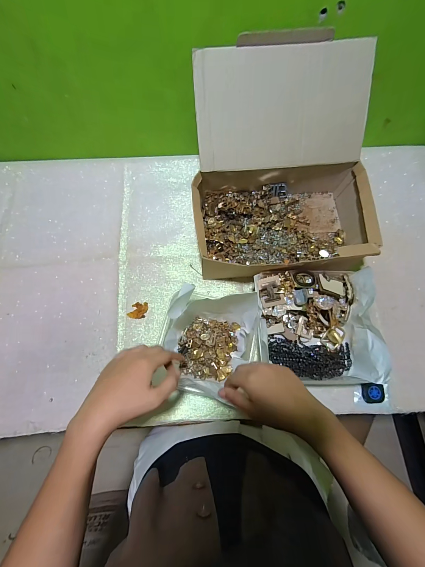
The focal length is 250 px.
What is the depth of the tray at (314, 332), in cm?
46.6
